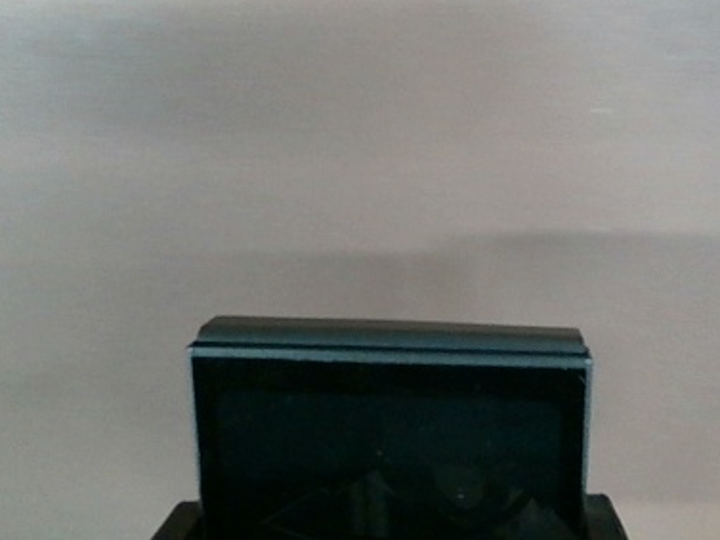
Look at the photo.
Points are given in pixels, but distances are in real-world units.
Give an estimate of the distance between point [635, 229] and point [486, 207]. Approximately 4.0 cm.
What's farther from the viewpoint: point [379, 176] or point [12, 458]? Point [12, 458].
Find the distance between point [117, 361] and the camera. Approximately 22.8 cm.
